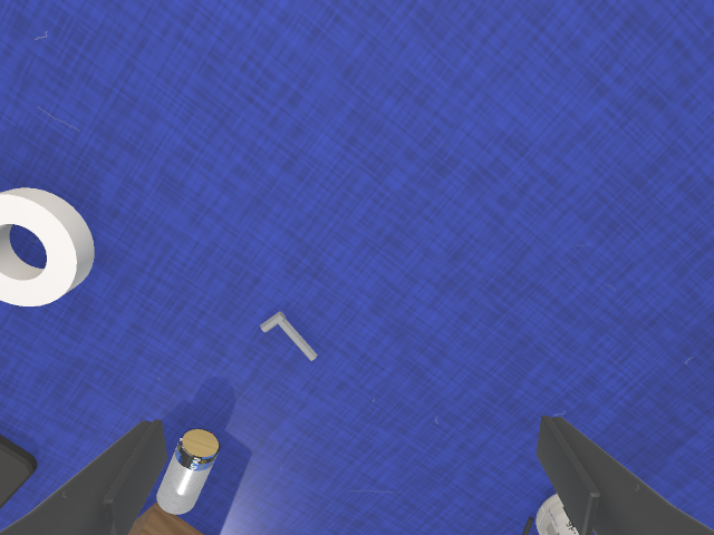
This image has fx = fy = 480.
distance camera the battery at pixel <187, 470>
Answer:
Roughly 30.0 centimetres.
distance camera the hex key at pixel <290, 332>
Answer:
Roughly 29.1 centimetres.
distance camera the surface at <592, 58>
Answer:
Roughly 24.7 centimetres.
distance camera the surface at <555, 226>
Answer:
Roughly 27.7 centimetres.
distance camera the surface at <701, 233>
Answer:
Roughly 27.9 centimetres.
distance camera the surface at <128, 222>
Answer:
Roughly 27.3 centimetres.
